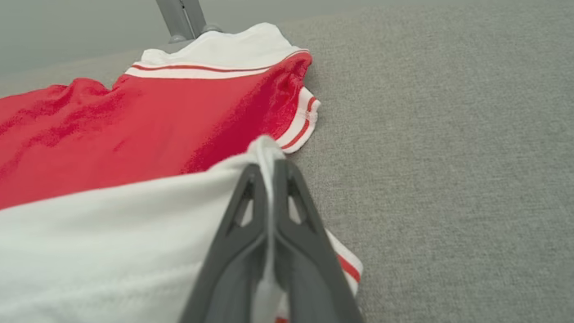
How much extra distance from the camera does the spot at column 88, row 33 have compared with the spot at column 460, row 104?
Approx. 481 mm.
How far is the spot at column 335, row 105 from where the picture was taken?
Approx. 277 mm.
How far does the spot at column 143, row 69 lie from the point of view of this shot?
Approx. 335 mm.
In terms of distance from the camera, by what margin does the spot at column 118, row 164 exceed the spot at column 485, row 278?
Approx. 78 mm.
